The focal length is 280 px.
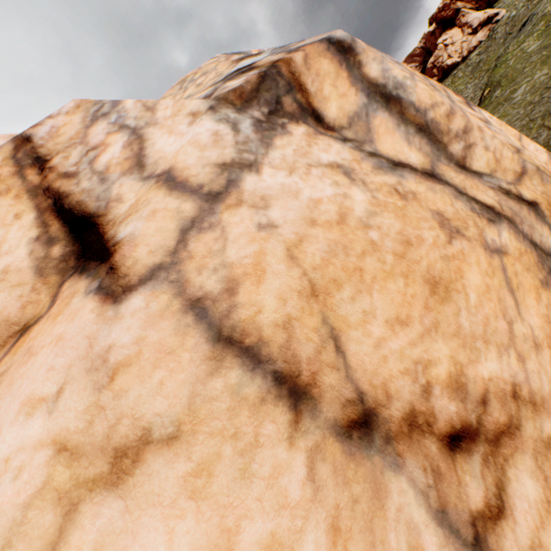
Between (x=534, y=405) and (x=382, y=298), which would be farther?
(x=534, y=405)

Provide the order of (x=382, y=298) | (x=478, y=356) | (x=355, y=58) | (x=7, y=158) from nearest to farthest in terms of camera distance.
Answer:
1. (x=382, y=298)
2. (x=478, y=356)
3. (x=7, y=158)
4. (x=355, y=58)

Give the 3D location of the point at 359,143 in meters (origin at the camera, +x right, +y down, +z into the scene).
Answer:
(1.28, -2.01, 4.20)

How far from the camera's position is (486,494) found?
2.39 m

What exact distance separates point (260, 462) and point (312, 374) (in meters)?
0.71

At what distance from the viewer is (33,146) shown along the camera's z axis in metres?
3.58

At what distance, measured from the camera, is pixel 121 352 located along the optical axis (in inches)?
78.8

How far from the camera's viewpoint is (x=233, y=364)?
204cm

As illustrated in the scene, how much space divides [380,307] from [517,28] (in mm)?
57156

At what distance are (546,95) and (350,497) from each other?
88.6ft

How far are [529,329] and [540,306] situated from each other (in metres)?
0.52

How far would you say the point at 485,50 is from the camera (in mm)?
47938

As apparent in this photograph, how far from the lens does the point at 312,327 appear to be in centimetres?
241

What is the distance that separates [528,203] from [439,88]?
9.94ft

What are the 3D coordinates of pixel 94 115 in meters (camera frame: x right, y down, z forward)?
(-2.53, -2.23, 3.85)

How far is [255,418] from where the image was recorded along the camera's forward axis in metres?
1.87

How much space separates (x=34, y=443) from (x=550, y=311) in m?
5.63

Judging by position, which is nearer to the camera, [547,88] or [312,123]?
[312,123]

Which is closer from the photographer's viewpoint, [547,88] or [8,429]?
[8,429]

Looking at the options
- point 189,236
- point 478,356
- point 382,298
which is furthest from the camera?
point 478,356

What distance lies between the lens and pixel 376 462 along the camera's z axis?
81.6 inches

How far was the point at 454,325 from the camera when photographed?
3025mm

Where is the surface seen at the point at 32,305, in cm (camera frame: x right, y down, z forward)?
(-238, 29, 270)
